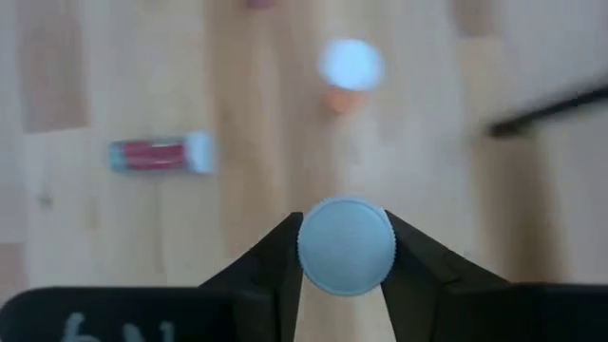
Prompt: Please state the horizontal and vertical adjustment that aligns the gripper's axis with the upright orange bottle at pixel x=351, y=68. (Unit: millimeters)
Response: It's 11 mm right and 50 mm up.

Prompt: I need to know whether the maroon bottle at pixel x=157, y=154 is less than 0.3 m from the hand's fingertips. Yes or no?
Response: yes

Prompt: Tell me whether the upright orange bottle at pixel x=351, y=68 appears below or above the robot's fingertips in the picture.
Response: The upright orange bottle at pixel x=351, y=68 appears above the robot's fingertips in the picture.

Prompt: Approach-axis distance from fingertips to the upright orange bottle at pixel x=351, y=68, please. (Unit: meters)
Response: 0.066 m forward.

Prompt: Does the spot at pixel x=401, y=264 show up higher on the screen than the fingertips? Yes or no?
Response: No.

